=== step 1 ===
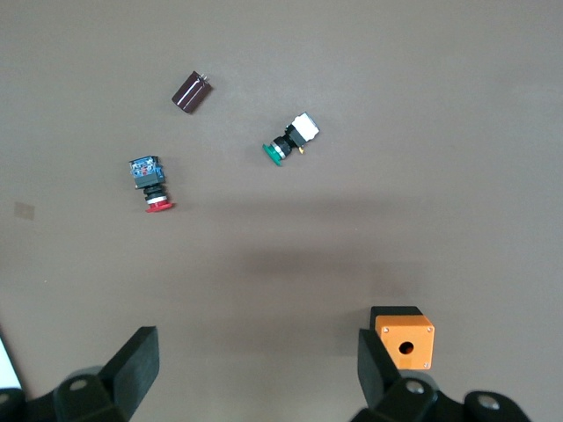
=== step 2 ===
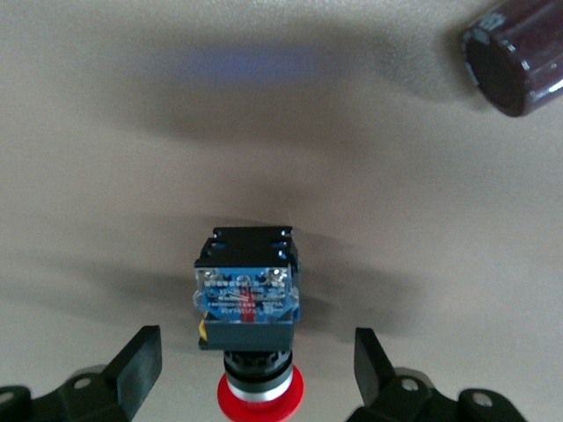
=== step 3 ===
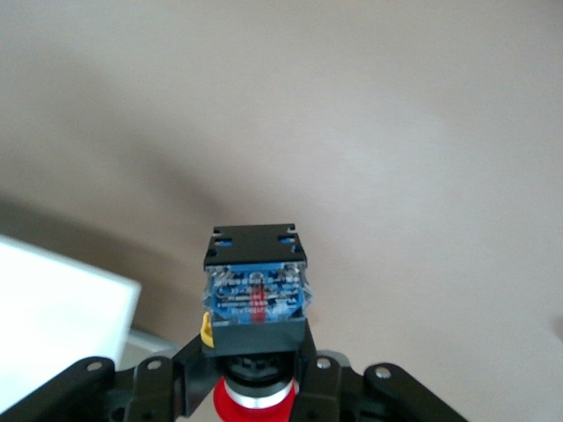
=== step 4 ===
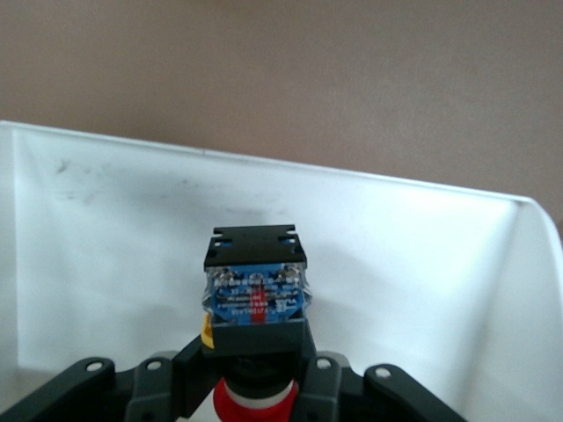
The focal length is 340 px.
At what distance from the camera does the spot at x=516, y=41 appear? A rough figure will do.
about 27cm
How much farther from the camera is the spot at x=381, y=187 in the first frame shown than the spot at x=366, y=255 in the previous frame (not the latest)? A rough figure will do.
15cm
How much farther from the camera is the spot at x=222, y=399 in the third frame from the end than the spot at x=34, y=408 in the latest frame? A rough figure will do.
5cm
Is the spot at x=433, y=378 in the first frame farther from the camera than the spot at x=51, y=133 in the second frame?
yes
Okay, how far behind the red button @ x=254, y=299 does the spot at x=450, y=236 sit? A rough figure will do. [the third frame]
about 24cm
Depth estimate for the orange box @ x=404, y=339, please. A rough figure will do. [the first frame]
about 50cm
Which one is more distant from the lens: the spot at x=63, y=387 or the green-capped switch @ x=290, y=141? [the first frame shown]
the green-capped switch @ x=290, y=141
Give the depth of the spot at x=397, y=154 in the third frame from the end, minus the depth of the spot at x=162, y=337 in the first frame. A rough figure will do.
-44cm
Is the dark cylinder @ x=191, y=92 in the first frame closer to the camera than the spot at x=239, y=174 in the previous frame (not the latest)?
no
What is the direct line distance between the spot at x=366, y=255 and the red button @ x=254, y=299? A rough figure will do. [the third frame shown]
about 26cm
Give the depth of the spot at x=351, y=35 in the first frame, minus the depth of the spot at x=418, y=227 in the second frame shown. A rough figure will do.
34cm
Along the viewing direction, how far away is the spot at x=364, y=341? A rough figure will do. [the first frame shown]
about 14cm
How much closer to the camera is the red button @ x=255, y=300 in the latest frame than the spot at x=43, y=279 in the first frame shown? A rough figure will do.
42cm
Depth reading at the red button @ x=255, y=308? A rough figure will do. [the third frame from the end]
about 12cm
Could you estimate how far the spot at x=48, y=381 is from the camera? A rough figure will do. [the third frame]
about 10cm
